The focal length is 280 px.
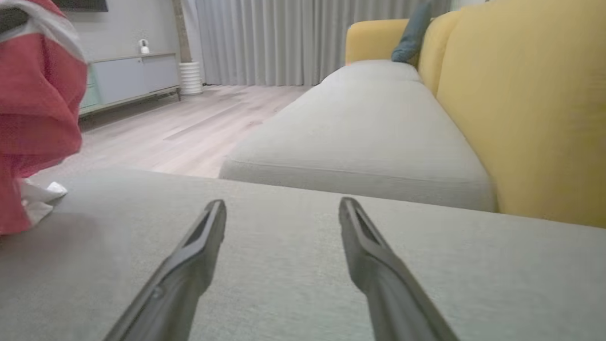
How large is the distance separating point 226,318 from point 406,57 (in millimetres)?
2296

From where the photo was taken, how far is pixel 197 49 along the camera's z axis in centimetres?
381.9

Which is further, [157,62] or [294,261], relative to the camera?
[157,62]

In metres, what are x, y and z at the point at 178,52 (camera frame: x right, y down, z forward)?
(-1.499, -1.425, 3.348)

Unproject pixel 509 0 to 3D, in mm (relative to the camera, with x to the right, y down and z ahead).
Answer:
(497, -408, 722)

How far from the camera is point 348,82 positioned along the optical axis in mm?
1395

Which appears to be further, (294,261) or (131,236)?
(131,236)

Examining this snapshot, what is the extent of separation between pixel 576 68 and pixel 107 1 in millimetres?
3256

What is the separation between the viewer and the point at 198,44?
3.853 m

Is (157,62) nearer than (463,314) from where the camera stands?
No

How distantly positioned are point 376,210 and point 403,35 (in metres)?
2.298

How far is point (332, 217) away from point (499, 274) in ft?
0.525

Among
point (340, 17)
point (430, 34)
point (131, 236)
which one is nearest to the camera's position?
point (131, 236)

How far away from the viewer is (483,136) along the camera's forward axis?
0.669 m

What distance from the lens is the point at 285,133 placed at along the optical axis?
0.679m

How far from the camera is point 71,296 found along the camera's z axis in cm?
21.6

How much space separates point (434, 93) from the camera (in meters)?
1.437

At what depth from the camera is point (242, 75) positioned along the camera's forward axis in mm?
3934

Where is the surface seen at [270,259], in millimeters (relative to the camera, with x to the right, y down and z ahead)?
(-30, 83, 256)

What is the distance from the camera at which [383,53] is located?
8.215ft

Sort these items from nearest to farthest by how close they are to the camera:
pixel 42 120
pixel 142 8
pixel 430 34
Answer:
pixel 42 120
pixel 430 34
pixel 142 8

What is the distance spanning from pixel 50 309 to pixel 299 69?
378.8 centimetres

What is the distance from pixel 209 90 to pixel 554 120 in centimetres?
366.1
